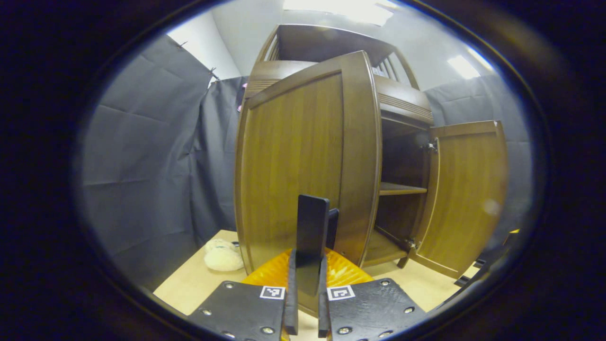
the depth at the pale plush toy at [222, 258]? I'd estimate 37.3 centimeters.
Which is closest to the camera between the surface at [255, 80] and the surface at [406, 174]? The surface at [255, 80] is closest.
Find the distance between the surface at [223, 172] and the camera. About 89.7 centimeters from the camera.
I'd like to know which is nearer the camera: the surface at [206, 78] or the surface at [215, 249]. Looks like the surface at [215, 249].
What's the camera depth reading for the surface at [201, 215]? I'd estimate 77.1 centimeters.
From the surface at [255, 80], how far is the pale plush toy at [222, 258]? Just about 60.6 centimeters.
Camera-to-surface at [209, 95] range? Roughly 91.3 centimeters from the viewpoint.
